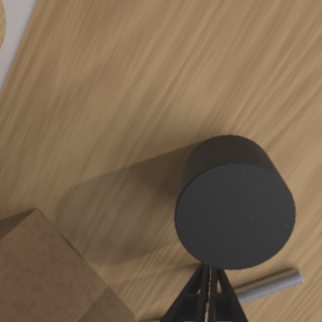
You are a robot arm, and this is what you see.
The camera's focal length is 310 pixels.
Which of the cylinder located at (232, 204) or the surface at (290, 296) is the shorter distance from the camera? Reply in plain English. The cylinder located at (232, 204) is nearer the lens.
Which of the surface at (150, 85) or the surface at (318, 320) is the shorter distance from the camera? Reply in plain English. The surface at (150, 85) is nearer the lens.
Which of the surface at (178, 46) or the surface at (272, 275) is the shorter distance from the camera? Reply in plain English. The surface at (178, 46) is nearer the lens.
Between the cylinder located at (232, 204) and the surface at (316, 238), how far is it? (in centimeters) Reply in plain English. My estimate is 7.0 centimetres.
Please tell me the depth of the surface at (316, 238) as seen from the camera. (in centimeters) Reply in plain English. About 14.2 centimetres.
what depth is the surface at (155, 95) at
(in centimeters) Reply in plain English. 13.2 centimetres, roughly.
How much distance lies between the surface at (290, 296) and the surface at (178, 46), point to point? (in centimeters) Reply in plain English. Somewhere around 13.3 centimetres.
Give the 3D distance separating the surface at (318, 320) and the surface at (272, 275). (in centimeters) Reply in plain English. roughly 4.1 centimetres
